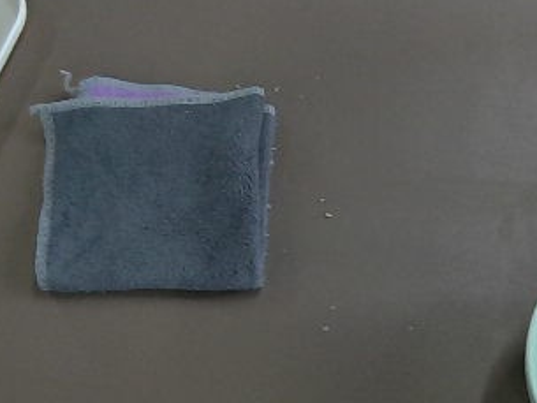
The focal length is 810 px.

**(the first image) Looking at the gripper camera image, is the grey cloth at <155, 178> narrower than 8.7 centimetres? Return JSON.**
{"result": false}

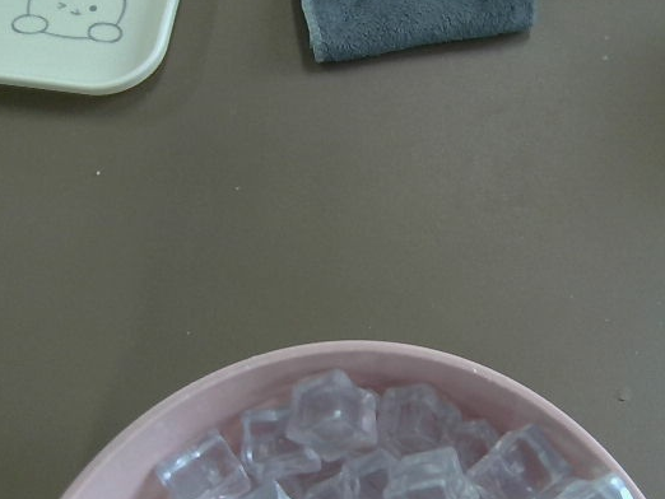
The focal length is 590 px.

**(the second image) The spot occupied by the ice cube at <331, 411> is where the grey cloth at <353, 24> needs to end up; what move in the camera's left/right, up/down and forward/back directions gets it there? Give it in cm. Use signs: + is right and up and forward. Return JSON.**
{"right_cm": -0.2, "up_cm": -18.3, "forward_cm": -11.6}

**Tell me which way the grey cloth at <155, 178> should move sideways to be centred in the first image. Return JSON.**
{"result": "right"}

